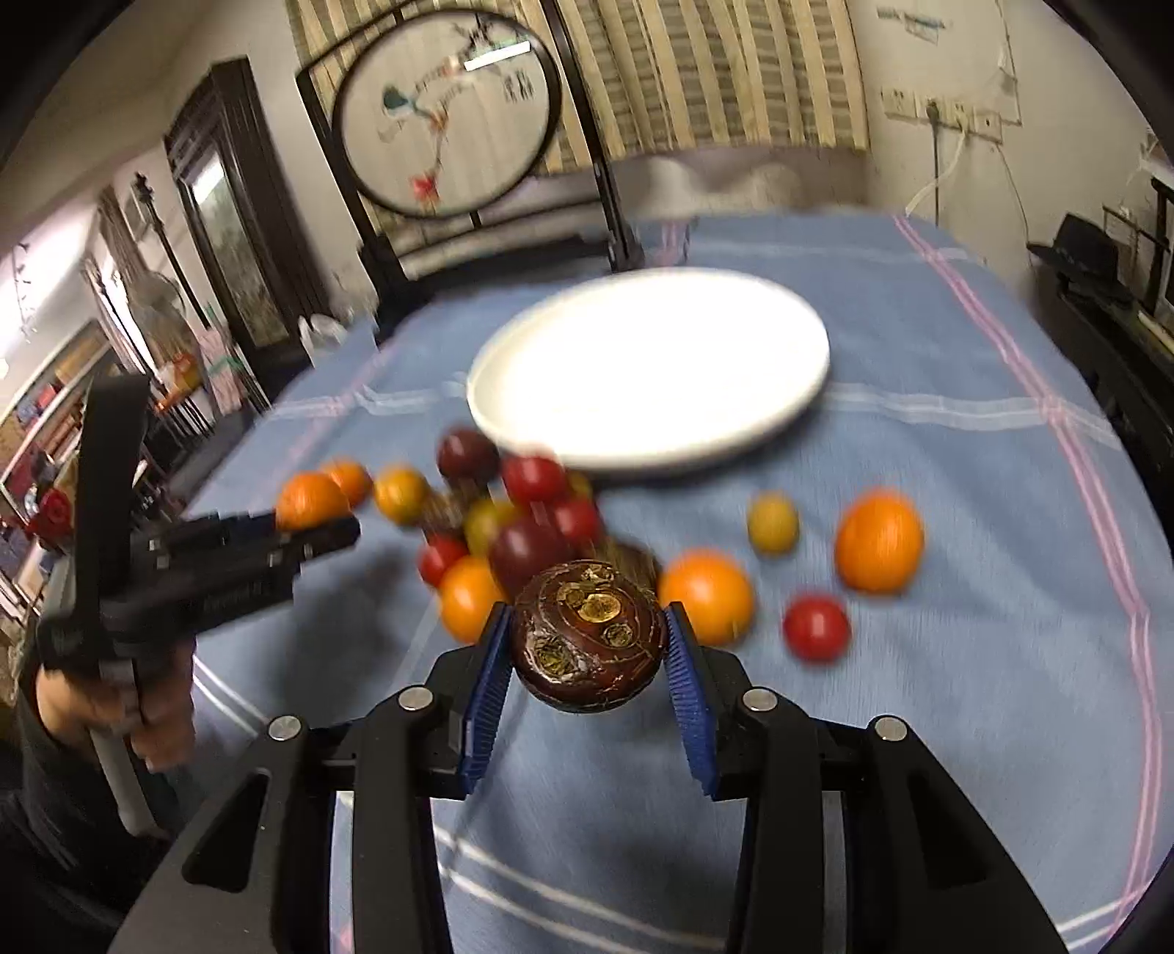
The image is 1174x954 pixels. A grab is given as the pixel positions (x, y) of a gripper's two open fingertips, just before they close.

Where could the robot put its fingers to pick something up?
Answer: [[732, 542], [807, 520]]

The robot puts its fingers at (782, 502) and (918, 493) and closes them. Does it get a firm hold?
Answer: No

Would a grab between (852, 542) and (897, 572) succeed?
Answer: No

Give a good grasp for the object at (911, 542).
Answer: [[814, 534], [930, 588]]

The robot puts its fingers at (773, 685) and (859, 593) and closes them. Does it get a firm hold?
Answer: No

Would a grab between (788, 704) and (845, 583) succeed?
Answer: No

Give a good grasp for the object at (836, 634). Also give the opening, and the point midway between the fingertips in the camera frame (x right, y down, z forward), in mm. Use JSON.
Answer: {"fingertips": [[759, 616], [868, 660]], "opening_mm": 52, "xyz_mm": [91, 56, 162]}

